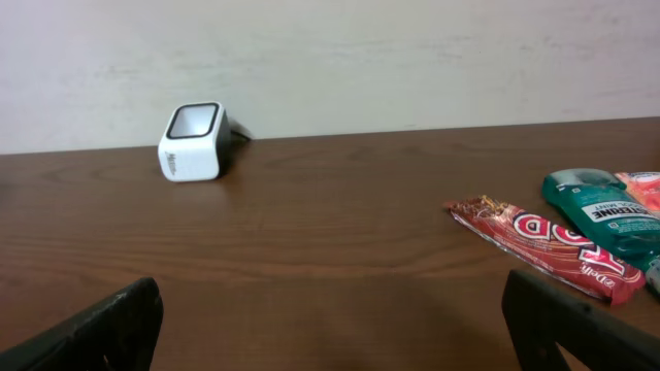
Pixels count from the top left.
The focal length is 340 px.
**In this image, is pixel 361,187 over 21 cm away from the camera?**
yes

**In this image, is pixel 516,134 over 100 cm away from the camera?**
no

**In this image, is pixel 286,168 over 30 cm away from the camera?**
yes

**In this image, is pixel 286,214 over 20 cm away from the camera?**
yes

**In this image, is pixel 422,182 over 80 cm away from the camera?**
no

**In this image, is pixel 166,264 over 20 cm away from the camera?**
yes

